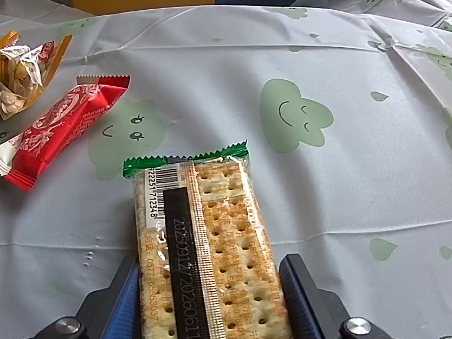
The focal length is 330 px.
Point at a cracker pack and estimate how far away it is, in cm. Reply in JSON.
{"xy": [214, 314], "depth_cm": 9.6}
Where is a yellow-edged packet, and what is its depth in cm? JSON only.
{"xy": [12, 74], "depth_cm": 19.4}
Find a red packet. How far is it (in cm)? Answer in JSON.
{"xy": [18, 160], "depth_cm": 15.5}
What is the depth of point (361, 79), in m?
0.212
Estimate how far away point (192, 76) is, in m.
0.218
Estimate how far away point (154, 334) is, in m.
0.093
